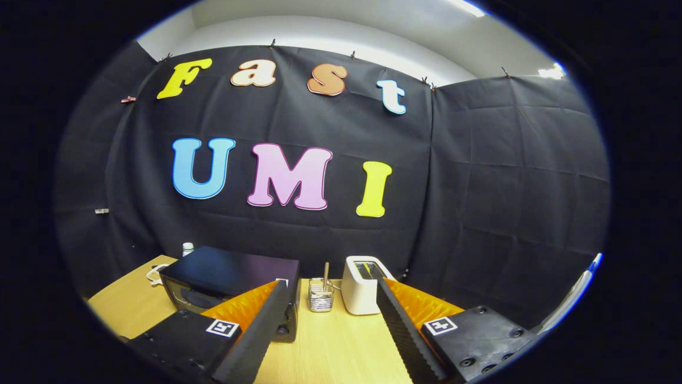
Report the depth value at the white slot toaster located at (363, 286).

475 millimeters

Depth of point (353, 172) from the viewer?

904 millimeters

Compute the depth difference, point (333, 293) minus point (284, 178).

-217 millimeters

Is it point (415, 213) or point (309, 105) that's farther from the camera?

point (415, 213)

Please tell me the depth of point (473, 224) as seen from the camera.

806 millimeters

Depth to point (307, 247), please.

844 millimeters

